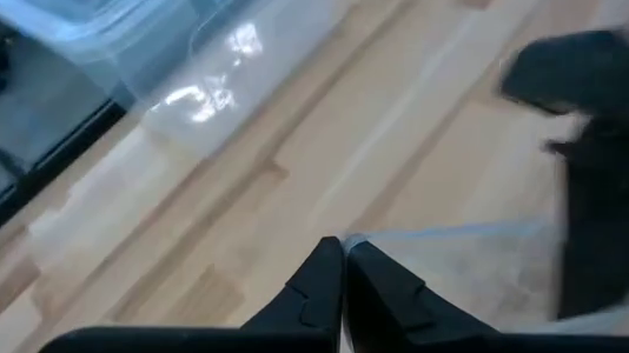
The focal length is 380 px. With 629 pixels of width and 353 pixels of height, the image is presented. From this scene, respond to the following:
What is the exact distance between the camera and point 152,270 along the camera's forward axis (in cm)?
31.2

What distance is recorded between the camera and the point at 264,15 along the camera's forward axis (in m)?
0.48

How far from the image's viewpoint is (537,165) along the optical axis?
0.956ft

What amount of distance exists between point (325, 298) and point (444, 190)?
0.25m

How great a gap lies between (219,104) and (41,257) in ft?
0.76

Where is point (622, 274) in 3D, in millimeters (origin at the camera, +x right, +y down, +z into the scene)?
(108, 35, 136)

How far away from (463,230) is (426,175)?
5.2cm

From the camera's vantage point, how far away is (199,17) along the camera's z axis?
0.49 meters

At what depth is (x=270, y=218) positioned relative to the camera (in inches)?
12.44

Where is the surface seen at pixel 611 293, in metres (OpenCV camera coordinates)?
(0.106, 0.042, 0.139)

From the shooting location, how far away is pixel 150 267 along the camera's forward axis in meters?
0.31

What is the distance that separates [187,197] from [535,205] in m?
0.28

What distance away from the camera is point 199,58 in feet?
1.53

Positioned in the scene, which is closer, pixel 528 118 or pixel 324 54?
pixel 528 118

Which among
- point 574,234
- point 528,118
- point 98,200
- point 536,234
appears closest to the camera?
point 574,234

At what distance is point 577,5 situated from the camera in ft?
1.23

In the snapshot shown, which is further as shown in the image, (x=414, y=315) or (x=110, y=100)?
(x=110, y=100)

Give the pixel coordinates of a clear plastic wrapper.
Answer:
(469,251)
